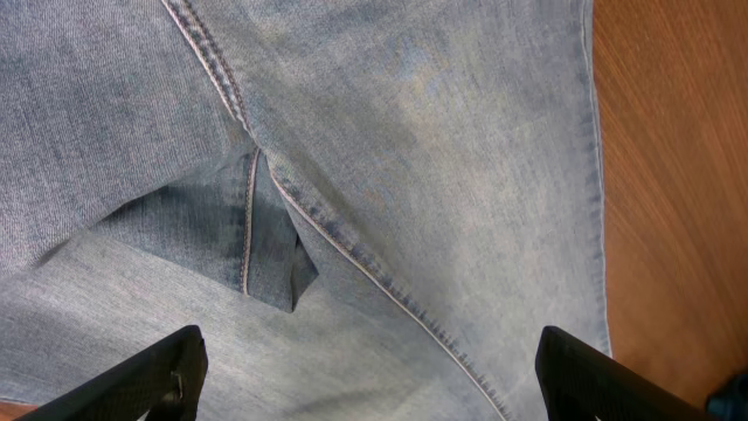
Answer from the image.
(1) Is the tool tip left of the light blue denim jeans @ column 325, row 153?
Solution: No
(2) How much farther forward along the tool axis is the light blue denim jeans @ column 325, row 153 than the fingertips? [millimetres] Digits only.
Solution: 138
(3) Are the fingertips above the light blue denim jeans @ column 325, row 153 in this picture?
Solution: No
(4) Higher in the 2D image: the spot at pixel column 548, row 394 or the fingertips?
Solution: The fingertips
